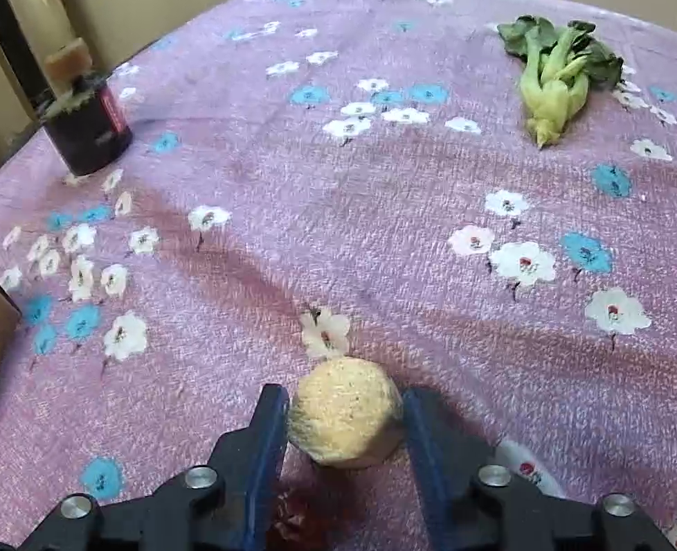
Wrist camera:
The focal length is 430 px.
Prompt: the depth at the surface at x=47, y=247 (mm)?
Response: 220

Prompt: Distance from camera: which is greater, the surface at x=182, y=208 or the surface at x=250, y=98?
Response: surface at x=250, y=98

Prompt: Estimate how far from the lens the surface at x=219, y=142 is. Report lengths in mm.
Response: 252

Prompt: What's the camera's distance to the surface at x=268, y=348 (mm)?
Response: 155

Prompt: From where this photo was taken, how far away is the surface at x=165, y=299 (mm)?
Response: 176

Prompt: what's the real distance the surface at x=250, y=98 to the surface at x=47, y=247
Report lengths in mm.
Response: 172

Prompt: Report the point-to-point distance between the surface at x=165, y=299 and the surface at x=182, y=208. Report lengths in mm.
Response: 51

